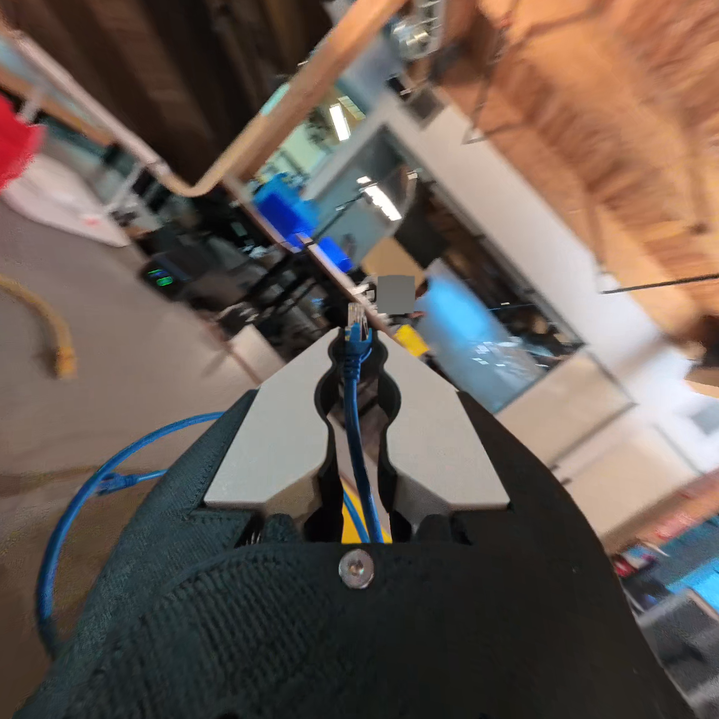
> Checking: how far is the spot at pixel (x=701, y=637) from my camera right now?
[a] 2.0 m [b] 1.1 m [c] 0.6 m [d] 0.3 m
[b] 1.1 m
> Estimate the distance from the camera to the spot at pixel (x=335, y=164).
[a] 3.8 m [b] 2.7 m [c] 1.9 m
[a] 3.8 m
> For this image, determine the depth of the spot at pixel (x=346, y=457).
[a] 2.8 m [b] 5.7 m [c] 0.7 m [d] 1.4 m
[c] 0.7 m
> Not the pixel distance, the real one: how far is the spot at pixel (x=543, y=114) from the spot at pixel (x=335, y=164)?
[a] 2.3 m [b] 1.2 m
[a] 2.3 m
